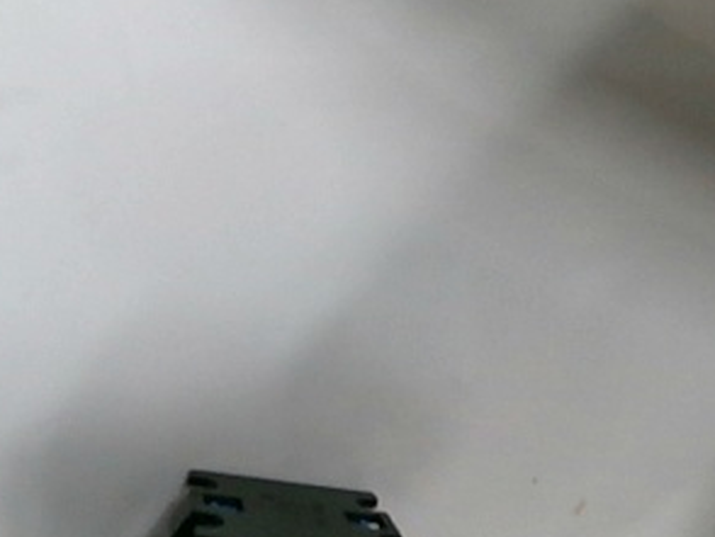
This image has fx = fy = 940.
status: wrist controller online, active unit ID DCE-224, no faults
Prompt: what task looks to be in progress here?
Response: No clear task is visible, just a bare pale surface with nothing being handled.

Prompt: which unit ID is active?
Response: The active unit ID is DCE-224.

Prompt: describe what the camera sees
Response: A mostly empty whitish-grey surface with soft shadows, a couple of tiny specks at lower right, and a dark slotted part poking in at the bottom.

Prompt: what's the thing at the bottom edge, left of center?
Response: It's a dark, flat-ended part with small slots, probably the tip of the gripper.

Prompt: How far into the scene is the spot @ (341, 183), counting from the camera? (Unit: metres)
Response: 0.158

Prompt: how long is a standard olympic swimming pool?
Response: An Olympic swimming pool is 50 metres long.

